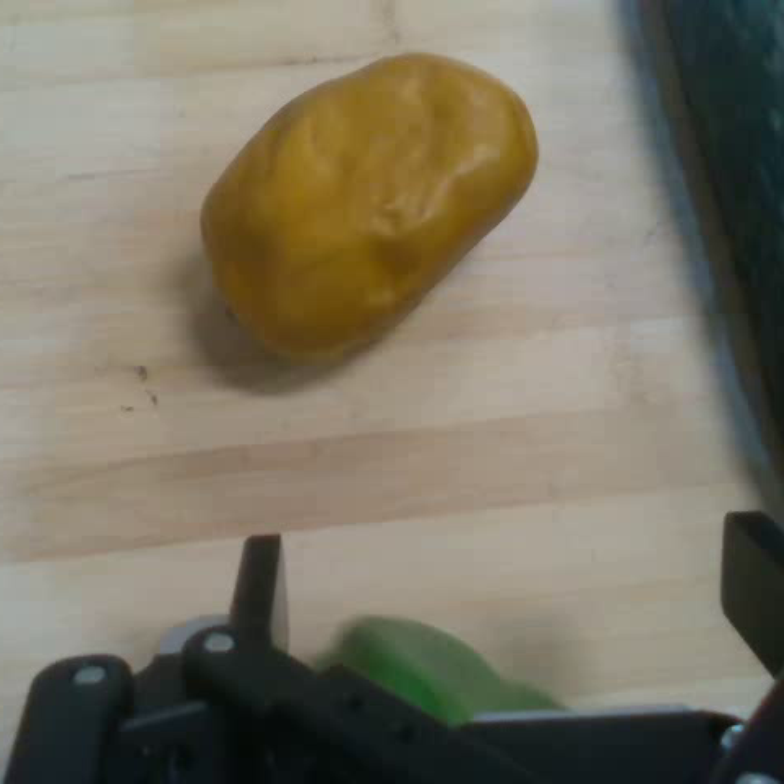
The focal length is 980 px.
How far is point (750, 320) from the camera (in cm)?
27.4
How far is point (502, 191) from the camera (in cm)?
24.4
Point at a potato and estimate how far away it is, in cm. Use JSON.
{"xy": [368, 196], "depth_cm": 23.1}
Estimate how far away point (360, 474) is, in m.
0.26
